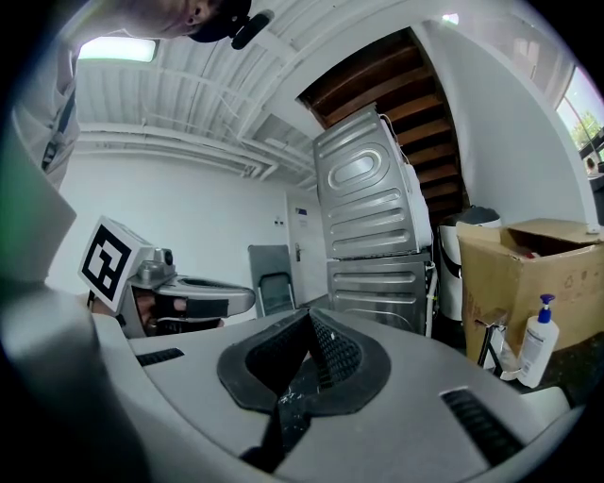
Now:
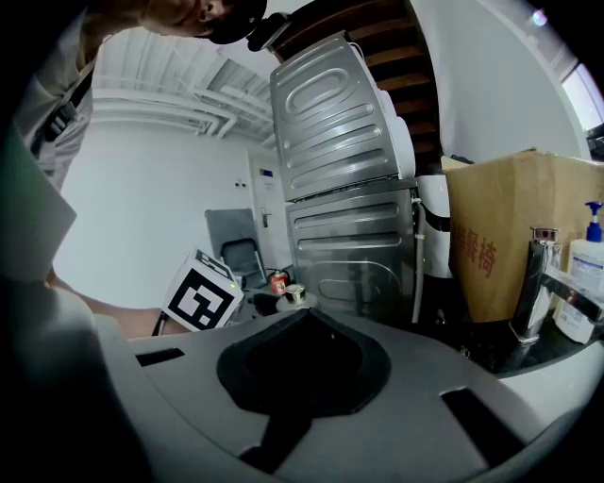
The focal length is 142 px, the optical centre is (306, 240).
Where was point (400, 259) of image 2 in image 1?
[414, 314]
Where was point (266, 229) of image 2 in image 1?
[299, 263]
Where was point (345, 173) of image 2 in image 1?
[376, 245]
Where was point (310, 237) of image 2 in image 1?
[346, 289]
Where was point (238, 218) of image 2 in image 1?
[275, 253]
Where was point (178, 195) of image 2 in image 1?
[225, 230]
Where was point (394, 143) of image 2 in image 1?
[415, 224]
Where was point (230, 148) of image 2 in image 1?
[271, 190]
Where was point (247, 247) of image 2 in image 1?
[282, 280]
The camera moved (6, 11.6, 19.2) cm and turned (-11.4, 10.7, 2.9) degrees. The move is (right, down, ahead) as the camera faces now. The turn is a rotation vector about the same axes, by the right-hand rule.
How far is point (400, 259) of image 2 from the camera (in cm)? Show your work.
In image 1: (414, 314)
Lens distortion: too large to triangulate
Depth: about 41.2 cm
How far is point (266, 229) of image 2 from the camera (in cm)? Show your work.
In image 1: (299, 263)
Lens distortion: small
Without the rotation = (299, 263) rotated by (11.4, -10.7, -2.9) degrees = (273, 236)
Shift in x = 273 - 266 = 7 px, too small to triangulate
Depth: about 228.2 cm
